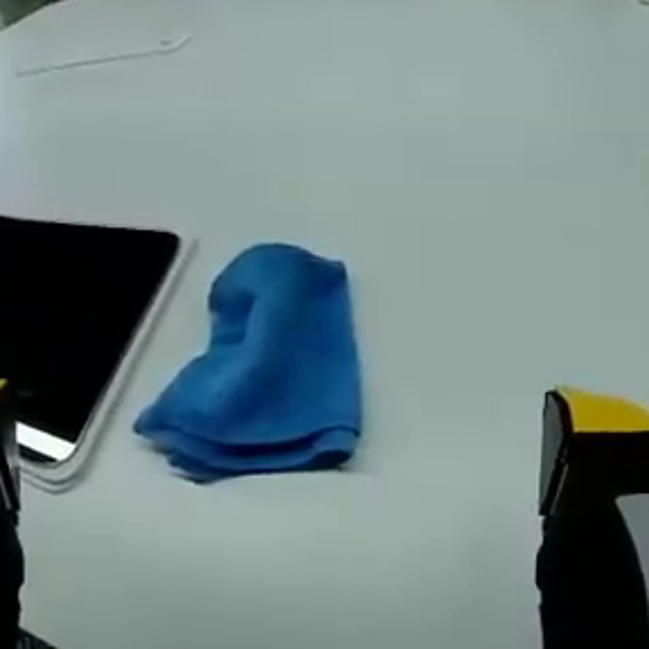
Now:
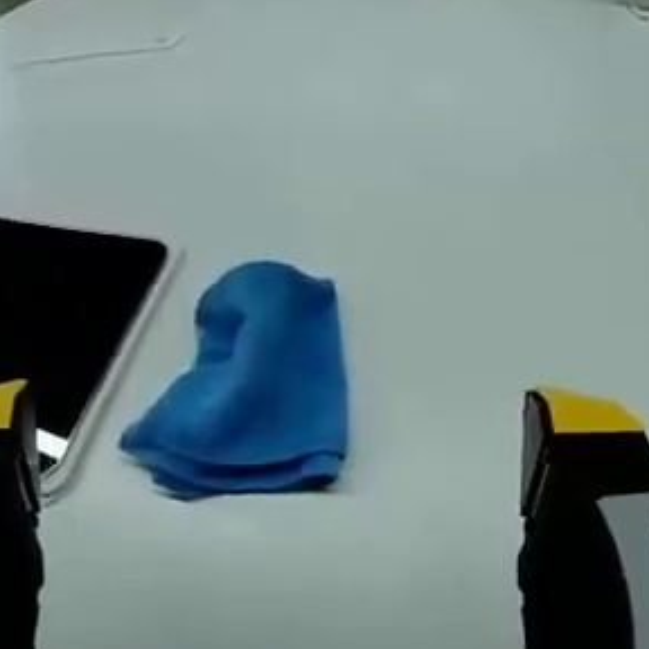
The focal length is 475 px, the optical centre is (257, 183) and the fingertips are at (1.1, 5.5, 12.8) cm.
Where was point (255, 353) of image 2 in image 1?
[267, 332]
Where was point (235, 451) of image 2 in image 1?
[249, 430]
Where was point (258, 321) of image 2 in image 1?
[268, 300]
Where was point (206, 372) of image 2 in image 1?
[219, 355]
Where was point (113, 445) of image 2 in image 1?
[128, 429]
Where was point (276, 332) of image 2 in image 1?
[286, 310]
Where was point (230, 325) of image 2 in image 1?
[242, 307]
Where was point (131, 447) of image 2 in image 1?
[147, 430]
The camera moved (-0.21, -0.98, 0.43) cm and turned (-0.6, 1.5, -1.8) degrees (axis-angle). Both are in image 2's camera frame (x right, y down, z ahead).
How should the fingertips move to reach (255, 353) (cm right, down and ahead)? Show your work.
Same point in image 1: (267, 332)
Lens distortion: too large to triangulate
Depth ≈ 18.7 cm
Right of the camera ≈ -0.1 cm
Down from the camera ≈ 7.0 cm
From the fingertips = (right, down, depth) - fingertips = (-0.1, 7.0, 18.7) - (1.1, 5.5, 12.8) = (-1.2, 1.5, 5.9) cm
Between the fingers? no
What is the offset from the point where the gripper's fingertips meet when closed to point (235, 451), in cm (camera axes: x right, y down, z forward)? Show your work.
Same point in image 1: (249, 430)
Lens distortion: too large to triangulate
Depth ≈ 16.2 cm
Right of the camera ≈ -0.8 cm
Down from the camera ≈ 10.4 cm
From the fingertips = (right, down, depth) - fingertips = (-0.8, 10.4, 16.2) - (1.1, 5.5, 12.8) = (-1.9, 4.9, 3.4) cm
Between the fingers? no
